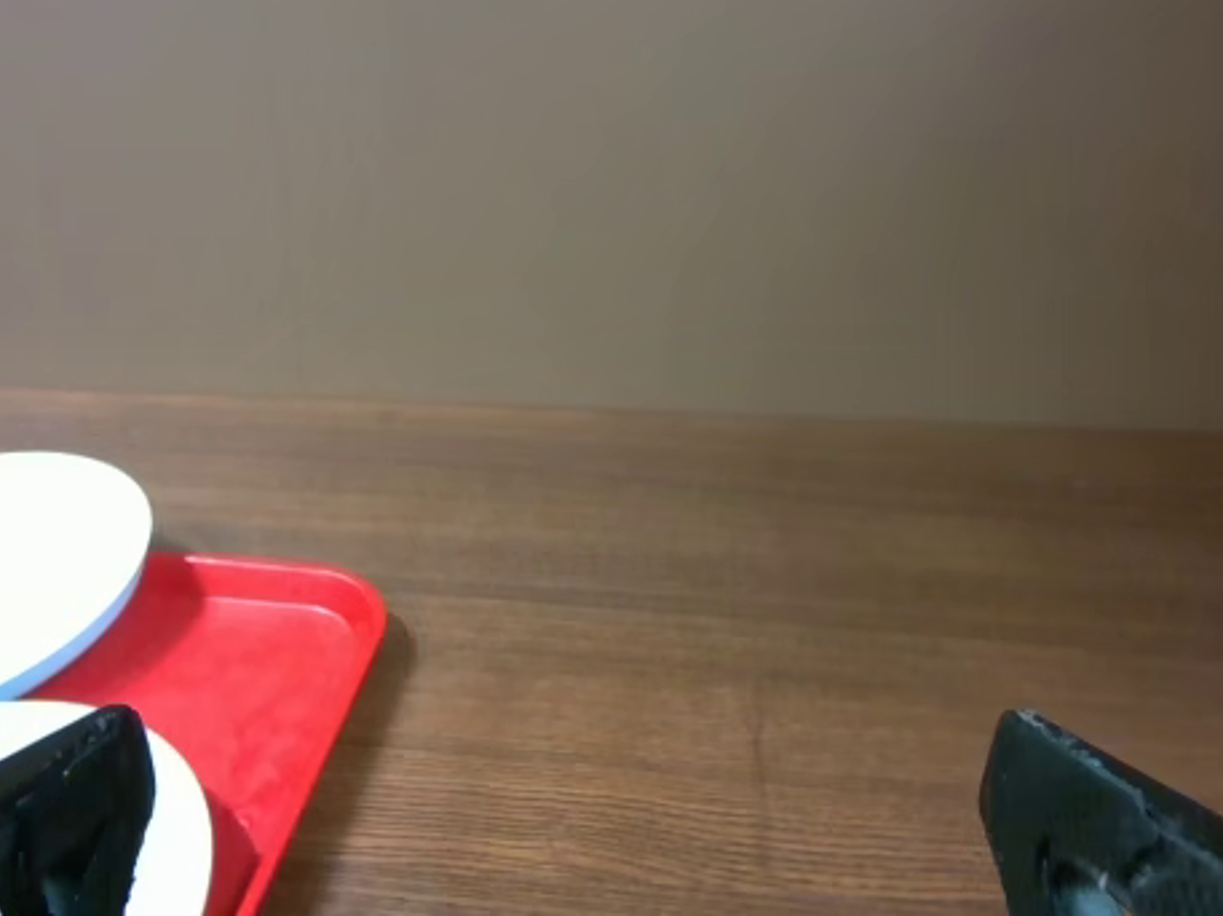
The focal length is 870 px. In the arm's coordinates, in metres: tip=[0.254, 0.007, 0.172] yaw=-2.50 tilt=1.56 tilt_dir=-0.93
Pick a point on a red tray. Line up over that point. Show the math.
Red tray: at (268, 676)
Where the gripper would land: below the image
Error right in the image ≈ -0.122 m
Error up in the image ≈ 0.212 m
Image right, in the arm's axes = (cos(yaw), sin(yaw)) = (cos(-2.50), sin(-2.50)) = (-0.801, -0.598)
Image up, in the arm's axes = (-sin(yaw), cos(yaw)) = (0.598, -0.801)
Move = error right × image right + error up × image up = -0.122 × (-0.801, -0.598) + 0.212 × (0.598, -0.801) = (0.224, -0.097) m
Goal = tip + move = (0.254, 0.007) + (0.224, -0.097) = (0.478, -0.090) m
Distance to move = √(0.224² + (-0.097)²) = 0.244 m
Lined up before moving (within 0.02 m)? 0.244 ≥ 0.02, so no
